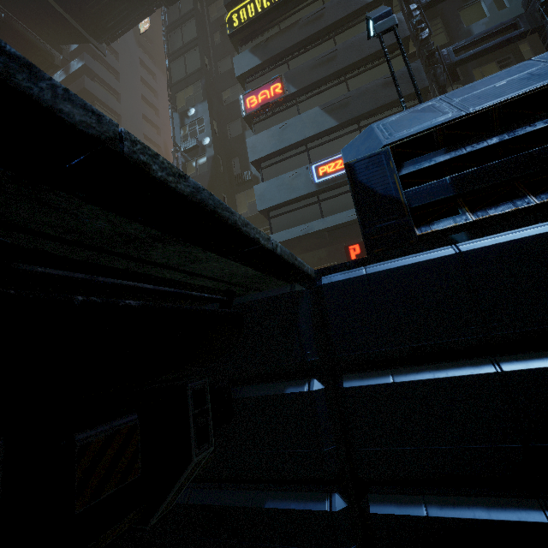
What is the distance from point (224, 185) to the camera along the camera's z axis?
18.5 m

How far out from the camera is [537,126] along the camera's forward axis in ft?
8.48

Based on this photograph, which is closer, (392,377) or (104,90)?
(392,377)

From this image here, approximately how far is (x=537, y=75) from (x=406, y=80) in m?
12.2

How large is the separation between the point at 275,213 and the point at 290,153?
3.37 m

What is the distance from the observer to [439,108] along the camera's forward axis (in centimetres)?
329

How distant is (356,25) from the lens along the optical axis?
47.3 feet

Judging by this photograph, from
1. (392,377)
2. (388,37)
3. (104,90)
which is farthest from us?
(104,90)

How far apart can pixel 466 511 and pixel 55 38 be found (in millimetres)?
38997

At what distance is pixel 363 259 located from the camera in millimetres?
2959

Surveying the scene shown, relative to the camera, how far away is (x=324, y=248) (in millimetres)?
15781

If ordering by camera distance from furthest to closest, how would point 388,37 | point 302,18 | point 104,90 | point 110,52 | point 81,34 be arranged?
point 110,52 → point 104,90 → point 81,34 → point 302,18 → point 388,37

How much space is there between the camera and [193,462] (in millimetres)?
1953

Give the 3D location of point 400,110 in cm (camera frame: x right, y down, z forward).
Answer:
(585, -759, 1269)

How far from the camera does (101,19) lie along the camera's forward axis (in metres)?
21.7

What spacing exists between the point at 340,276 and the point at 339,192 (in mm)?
11604

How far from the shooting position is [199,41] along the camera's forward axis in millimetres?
20500

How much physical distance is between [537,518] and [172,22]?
103ft

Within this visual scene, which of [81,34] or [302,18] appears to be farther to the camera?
[81,34]

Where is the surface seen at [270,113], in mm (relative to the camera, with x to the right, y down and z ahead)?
(-219, -9132, 15586)

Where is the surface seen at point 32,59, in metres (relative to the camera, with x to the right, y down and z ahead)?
(-22.83, -20.24, 25.86)

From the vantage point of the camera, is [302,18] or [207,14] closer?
[302,18]

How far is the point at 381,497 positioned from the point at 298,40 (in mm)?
19708
